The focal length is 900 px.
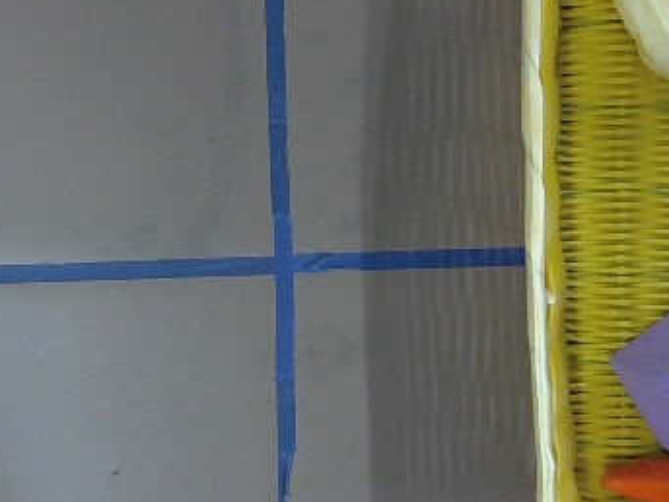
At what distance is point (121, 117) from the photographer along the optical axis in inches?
18.41

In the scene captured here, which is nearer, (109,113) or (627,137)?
(109,113)

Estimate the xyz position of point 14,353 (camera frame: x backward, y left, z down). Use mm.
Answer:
(-468, 170, 55)

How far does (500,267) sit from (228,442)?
6.84 inches

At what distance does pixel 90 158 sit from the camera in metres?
0.467

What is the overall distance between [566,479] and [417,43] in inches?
9.15

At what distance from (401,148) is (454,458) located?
0.169m

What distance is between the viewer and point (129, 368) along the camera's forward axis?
476 mm

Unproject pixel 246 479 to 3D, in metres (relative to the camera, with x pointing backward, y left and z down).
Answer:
(-0.487, 0.048, 0.123)

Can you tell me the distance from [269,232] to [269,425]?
4.07 inches

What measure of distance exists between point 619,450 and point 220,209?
245 mm

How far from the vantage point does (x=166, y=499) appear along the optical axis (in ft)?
1.584

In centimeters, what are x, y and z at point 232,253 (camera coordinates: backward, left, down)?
(-47.9, 5.4, 0.2)

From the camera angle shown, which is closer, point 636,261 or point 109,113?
point 109,113

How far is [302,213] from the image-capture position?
0.483 meters

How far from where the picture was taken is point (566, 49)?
1.604 feet

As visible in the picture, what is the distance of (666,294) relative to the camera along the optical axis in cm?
50.1

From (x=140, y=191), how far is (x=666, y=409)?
283mm

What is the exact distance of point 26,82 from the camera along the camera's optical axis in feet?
1.510

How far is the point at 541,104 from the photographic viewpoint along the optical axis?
0.421 m
